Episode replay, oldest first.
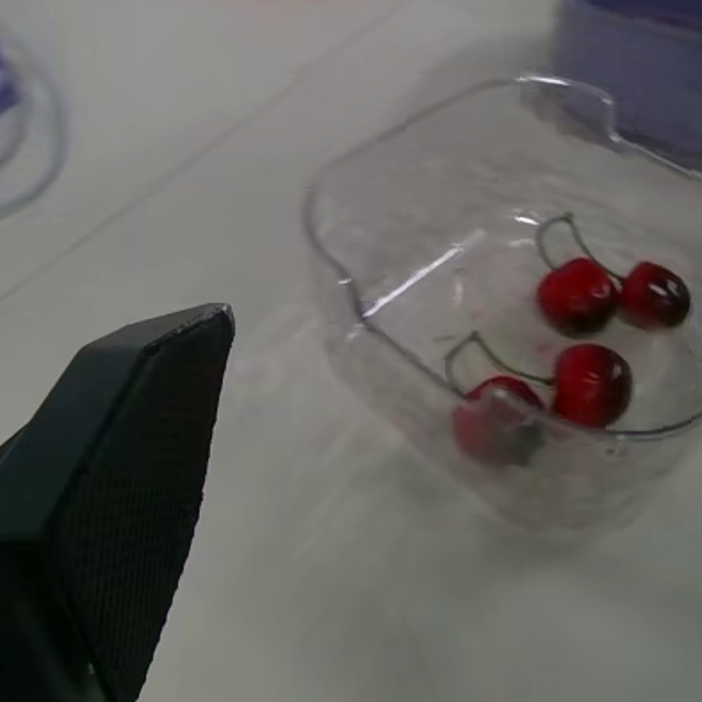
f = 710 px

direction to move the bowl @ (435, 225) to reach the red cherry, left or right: right
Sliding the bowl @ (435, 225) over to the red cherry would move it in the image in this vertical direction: down.
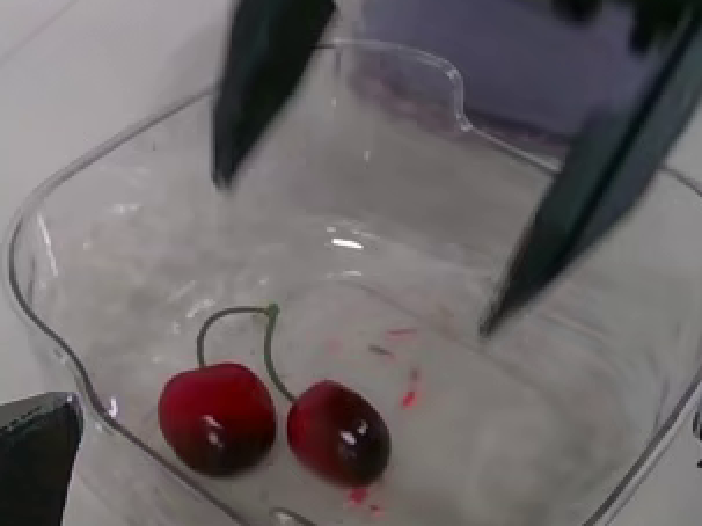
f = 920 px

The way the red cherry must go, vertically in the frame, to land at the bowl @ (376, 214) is up.
